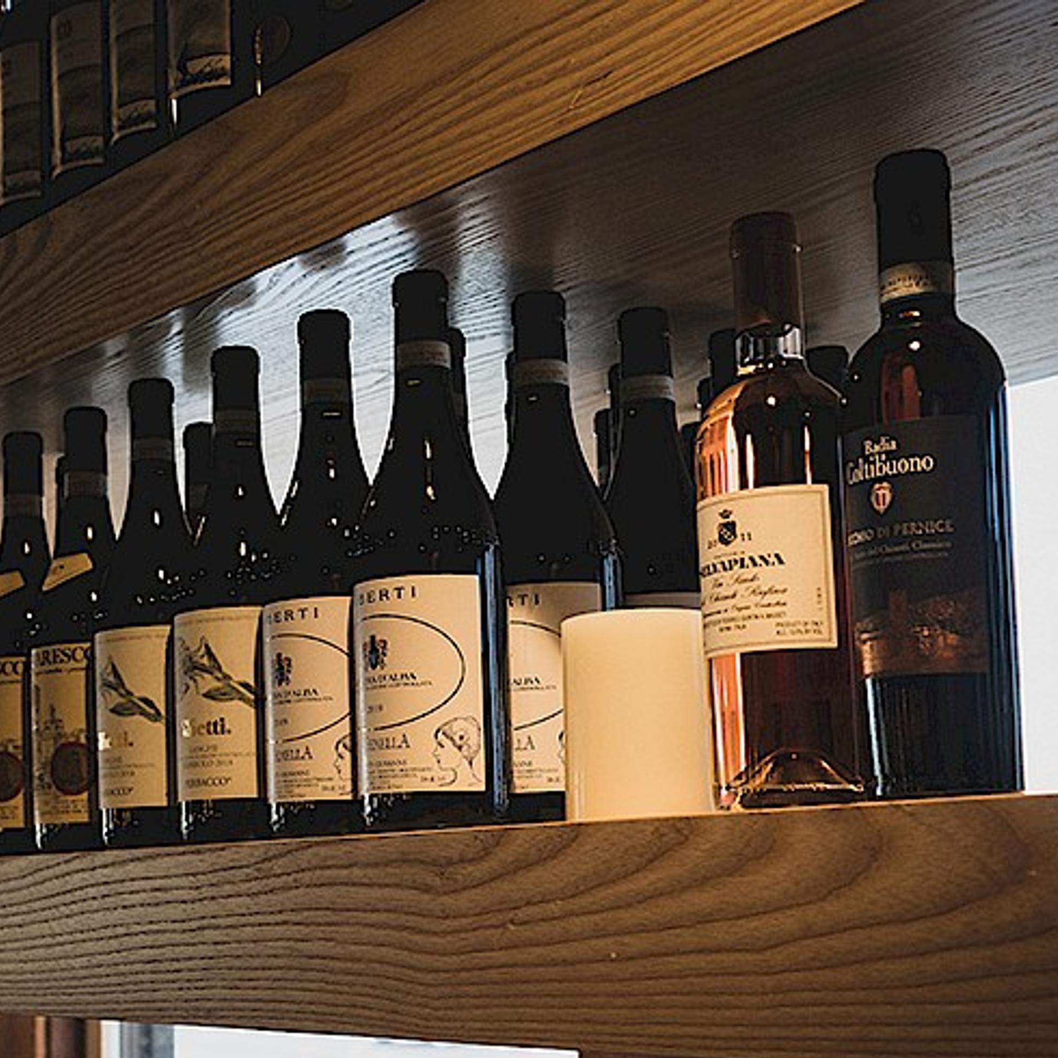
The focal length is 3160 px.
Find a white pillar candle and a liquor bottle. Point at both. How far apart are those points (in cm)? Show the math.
White pillar candle: at (637, 716), depth ≈ 163.4 cm
Liquor bottle: at (939, 498), depth ≈ 149.6 cm
Gap in the image plane ≈ 15.8 cm
Depth gap = 163.4 − 149.6 = 13.8 cm
Straight-line distance = √(gap in the image plane² + depth gap²) = √(15.8² + 13.8²) = 21.0 cm
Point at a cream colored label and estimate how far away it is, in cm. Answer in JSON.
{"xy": [419, 682], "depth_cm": 171.7}
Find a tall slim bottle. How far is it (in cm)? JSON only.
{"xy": [317, 601], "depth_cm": 179.2}
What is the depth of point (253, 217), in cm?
175.4
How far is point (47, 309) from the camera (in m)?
1.932
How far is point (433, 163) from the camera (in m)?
1.635
